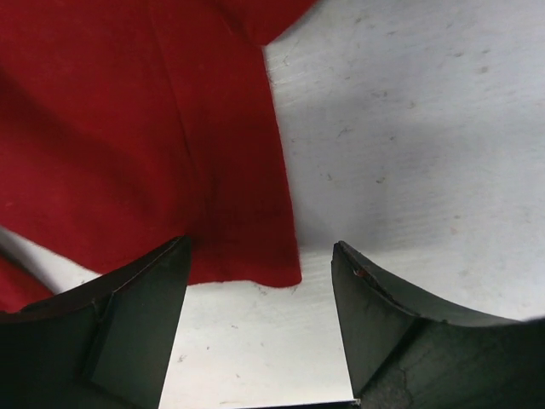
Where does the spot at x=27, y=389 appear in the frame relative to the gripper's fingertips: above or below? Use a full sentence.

The spot at x=27, y=389 appears below the gripper's fingertips in the frame.

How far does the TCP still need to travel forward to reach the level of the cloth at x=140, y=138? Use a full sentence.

Ignoring sideways offset, the cloth at x=140, y=138 is ahead of the fingertips along the gripper's pointing direction by 0.021 metres.

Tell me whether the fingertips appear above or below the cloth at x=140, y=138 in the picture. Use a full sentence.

The fingertips appear below the cloth at x=140, y=138 in the picture.

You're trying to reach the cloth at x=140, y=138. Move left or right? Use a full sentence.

Compared with the jaws, the cloth at x=140, y=138 is off to the left.

